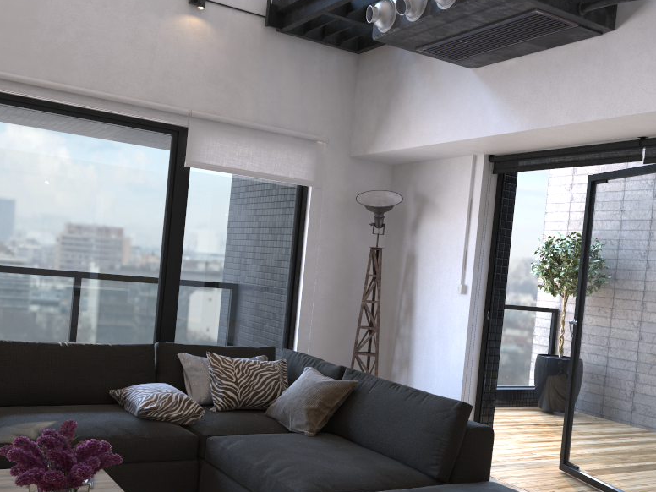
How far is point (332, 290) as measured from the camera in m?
5.46

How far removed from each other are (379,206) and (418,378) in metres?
1.23

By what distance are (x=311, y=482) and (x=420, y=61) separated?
296 centimetres

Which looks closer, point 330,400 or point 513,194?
point 330,400

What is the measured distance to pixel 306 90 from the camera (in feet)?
17.4

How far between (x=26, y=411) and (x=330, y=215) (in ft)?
8.35

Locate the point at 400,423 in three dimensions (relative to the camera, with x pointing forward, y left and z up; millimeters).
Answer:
(3455, -336, -824)

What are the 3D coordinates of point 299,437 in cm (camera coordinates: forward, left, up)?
(365, 14, -94)

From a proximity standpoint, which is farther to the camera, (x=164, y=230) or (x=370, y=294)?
(x=370, y=294)

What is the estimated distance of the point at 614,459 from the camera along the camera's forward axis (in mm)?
4630

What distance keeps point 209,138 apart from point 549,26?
2.27 m

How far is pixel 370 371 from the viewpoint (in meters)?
5.40

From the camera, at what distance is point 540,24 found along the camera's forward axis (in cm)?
360

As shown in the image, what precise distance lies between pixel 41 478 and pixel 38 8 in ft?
10.4

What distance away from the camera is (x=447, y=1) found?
3533mm

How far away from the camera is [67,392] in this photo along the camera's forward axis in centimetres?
394

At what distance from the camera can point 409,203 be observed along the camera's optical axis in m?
5.49

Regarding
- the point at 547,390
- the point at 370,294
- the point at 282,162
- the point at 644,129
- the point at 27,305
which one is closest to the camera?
the point at 644,129

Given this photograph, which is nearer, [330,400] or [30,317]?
[330,400]

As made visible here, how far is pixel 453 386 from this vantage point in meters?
4.89

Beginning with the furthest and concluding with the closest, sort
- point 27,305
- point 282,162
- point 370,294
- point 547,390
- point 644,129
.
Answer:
point 547,390 → point 370,294 → point 282,162 → point 27,305 → point 644,129

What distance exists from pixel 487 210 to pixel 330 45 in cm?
164

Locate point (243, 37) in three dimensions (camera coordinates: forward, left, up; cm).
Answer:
(506, 56, 138)
